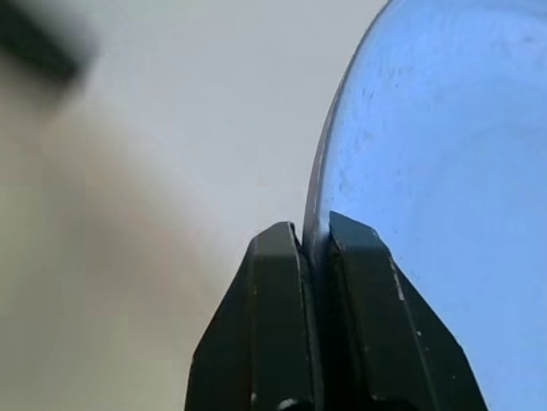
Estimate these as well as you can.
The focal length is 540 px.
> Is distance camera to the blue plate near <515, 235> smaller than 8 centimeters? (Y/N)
N
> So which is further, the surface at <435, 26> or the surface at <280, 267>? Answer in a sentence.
The surface at <435, 26> is further away.
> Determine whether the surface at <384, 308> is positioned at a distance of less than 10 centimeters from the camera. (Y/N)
Y
